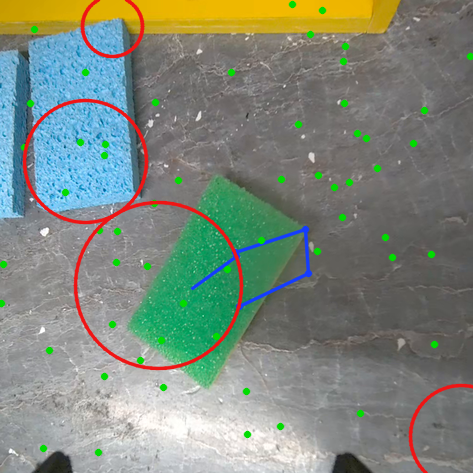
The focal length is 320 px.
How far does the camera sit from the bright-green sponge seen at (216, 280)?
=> 0.208 m
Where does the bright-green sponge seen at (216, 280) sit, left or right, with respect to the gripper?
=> Right
